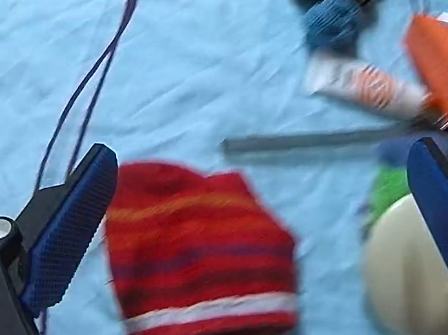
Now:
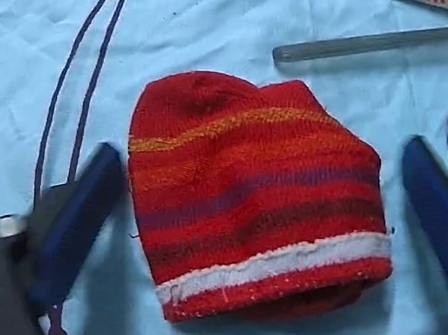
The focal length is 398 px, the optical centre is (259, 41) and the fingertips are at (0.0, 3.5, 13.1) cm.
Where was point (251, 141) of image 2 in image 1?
[199, 219]
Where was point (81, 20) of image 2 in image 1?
[65, 99]
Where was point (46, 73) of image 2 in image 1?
[34, 142]
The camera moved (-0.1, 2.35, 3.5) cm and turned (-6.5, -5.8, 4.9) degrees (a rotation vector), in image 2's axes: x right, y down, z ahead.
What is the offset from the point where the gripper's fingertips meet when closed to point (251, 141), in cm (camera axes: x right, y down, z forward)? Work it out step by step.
Match in image 1: (199, 219)
Lens distortion: too large to triangulate
Depth by eye ≈ 11.0 cm
Right of the camera = (x - centre x) × depth / focal length = (251 - 259) × 11.0 / 398 = -0.2 cm
Down from the camera = (y - centre y) × depth / focal length = (141 - 41) × 11.0 / 398 = 2.8 cm
From the fingertips = (right, down, depth) - fingertips = (-0.2, 2.8, 11.0) - (0.0, 3.5, 13.1) = (-0.2, -0.7, -2.1) cm
Is that point where the fingertips would close? maybe
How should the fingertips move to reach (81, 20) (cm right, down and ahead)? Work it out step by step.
Match in image 1: (65, 99)
Lens distortion: too large to triangulate
Depth by eye ≈ 15.3 cm
Right of the camera ≈ -7.4 cm
Down from the camera ≈ -0.9 cm
From the fingertips = (right, down, depth) - fingertips = (-7.4, -0.9, 15.3) - (0.0, 3.5, 13.1) = (-7.4, -4.4, 2.2) cm
Is that point where the fingertips would close? no
